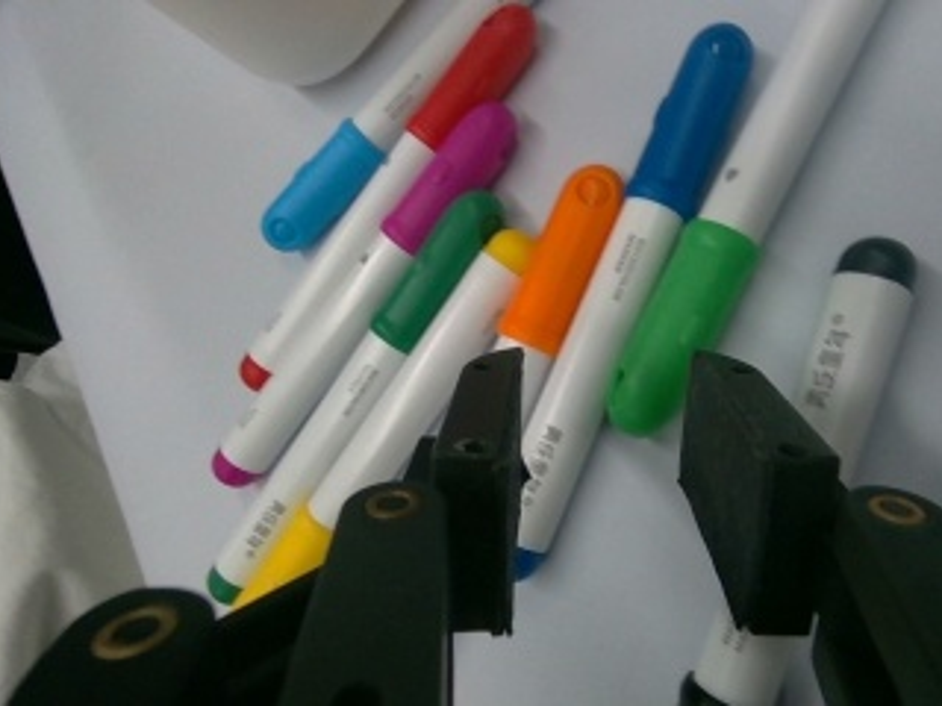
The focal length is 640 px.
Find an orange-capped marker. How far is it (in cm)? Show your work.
Pixel: (534, 319)
Opposite edges: (524, 272), (581, 298)
Size in the image = √((581 − 524)² + (298 − 272)²) = 63 px
Real size ≈ 1.5 cm
Depth = focal length × real size ÷ size in the image = 640 × 1.5 ÷ 63 = 15.2 cm
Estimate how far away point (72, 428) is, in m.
0.347
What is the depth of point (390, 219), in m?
0.179
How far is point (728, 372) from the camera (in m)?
0.091
